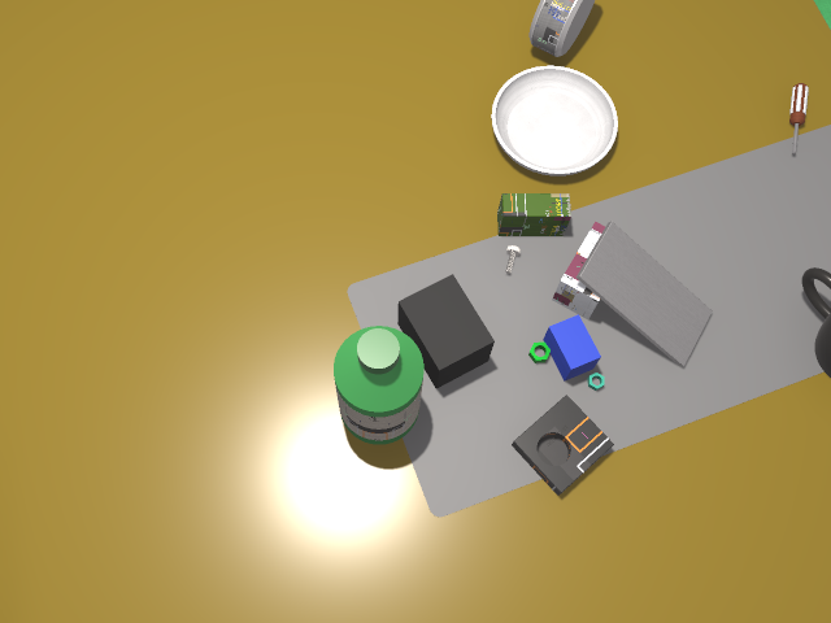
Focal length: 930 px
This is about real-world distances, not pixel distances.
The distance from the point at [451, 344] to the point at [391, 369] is 108 millimetres.
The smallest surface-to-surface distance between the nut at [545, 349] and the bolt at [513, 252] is 69 millimetres.
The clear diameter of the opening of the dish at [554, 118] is 112 millimetres.
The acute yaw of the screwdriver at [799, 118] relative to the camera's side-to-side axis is 76 degrees.
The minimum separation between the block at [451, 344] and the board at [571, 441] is 67 millimetres.
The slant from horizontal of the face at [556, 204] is 0 degrees.
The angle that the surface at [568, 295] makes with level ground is 90 degrees.
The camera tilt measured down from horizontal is 68 degrees.
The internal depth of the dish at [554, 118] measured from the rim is 19 millimetres.
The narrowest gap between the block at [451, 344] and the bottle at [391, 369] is 15 millimetres.
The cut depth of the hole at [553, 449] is 13 millimetres.
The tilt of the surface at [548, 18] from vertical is 31 degrees.
